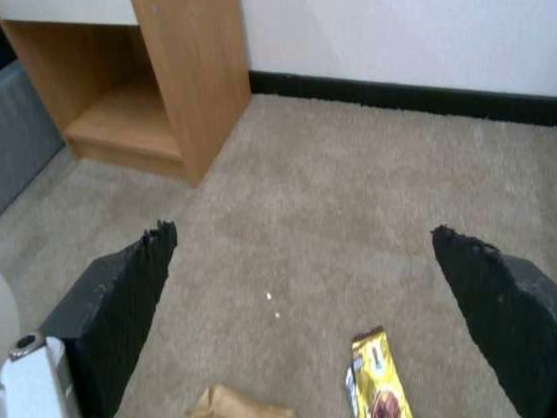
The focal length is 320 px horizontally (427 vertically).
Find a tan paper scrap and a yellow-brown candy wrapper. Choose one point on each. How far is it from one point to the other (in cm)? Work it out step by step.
Tan paper scrap: at (240, 414), depth ≈ 43.3 cm
Yellow-brown candy wrapper: at (381, 392), depth ≈ 43.2 cm
Offset in the image plane ≈ 19.2 cm
Depth offset = 43.3 - 43.2 = 0.1 cm
Distance = √(offset in the image plane² + depth offset²) = √(19.2² + 0.1²) = 19.2 cm
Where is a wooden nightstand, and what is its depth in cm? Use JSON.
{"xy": [161, 84], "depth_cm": 60.3}
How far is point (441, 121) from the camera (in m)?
0.756
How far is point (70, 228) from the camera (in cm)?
72.0
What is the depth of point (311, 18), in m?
0.761
